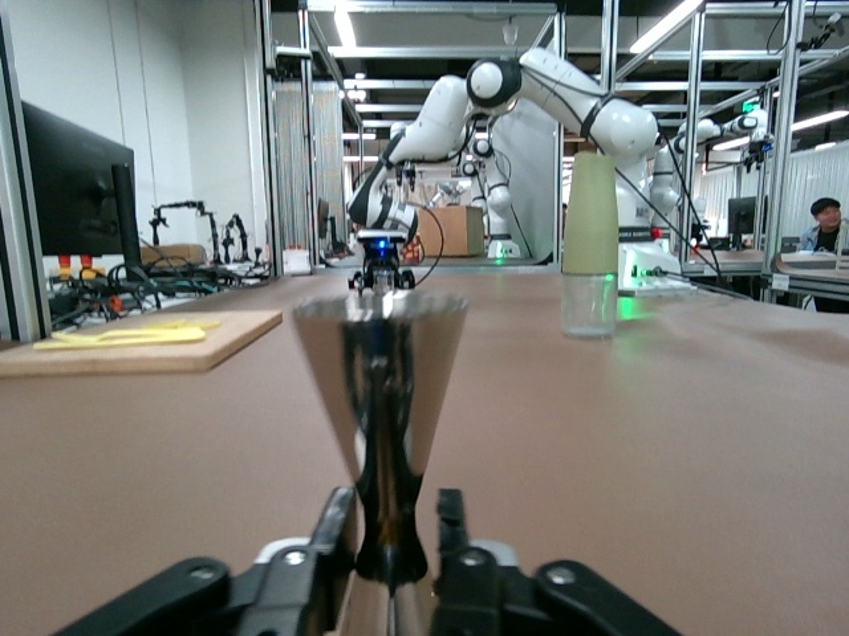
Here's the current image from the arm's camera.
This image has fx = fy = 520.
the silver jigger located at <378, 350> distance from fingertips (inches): 3.0
